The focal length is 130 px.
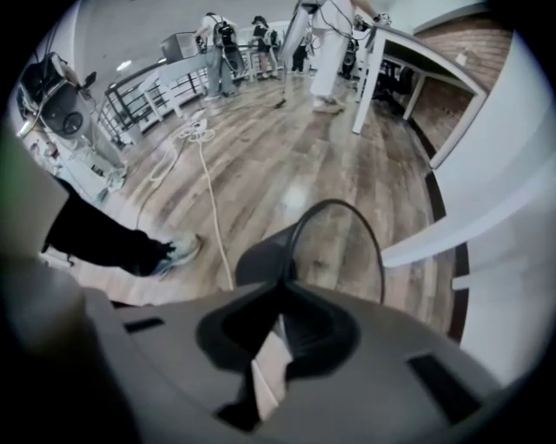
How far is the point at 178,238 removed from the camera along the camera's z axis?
1.437 feet

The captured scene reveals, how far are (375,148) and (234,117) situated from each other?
1.26 meters

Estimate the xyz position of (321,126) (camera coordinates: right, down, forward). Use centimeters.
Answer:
(31.8, -72.5, 87.0)

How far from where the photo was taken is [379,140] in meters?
0.79

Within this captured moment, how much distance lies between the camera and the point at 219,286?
1.318ft

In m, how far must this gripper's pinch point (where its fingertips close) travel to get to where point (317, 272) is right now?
0.36

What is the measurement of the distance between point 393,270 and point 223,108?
209.3 centimetres

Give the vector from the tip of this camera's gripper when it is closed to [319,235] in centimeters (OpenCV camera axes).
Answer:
(15.0, 1.2, 36.8)

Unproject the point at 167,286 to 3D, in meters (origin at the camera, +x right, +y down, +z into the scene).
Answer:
(-0.466, 0.281, 0.393)

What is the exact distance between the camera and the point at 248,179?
620mm

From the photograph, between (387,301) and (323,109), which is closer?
(387,301)

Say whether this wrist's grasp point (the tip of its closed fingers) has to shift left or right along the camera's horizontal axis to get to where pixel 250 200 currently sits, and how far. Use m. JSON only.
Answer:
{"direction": "left", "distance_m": 0.128}

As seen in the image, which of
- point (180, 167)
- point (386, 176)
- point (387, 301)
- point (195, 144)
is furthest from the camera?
point (195, 144)

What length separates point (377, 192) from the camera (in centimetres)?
55.6

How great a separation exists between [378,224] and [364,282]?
25.3 cm

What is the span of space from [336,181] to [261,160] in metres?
0.41

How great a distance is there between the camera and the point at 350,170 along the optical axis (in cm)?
62.7

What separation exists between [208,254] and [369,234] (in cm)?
64.1

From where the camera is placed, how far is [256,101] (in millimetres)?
1260

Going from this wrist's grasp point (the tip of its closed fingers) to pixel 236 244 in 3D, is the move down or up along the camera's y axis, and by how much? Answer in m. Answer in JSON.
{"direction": "down", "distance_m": 0.045}

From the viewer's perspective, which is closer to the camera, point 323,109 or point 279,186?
point 279,186

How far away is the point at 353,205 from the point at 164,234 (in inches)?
34.85

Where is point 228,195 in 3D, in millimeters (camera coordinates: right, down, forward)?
(-246, -107, 581)

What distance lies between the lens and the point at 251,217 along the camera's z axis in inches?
20.54

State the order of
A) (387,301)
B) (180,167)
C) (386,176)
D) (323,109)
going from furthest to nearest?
(323,109), (180,167), (386,176), (387,301)

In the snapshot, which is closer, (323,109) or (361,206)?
(361,206)

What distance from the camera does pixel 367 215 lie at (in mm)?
501
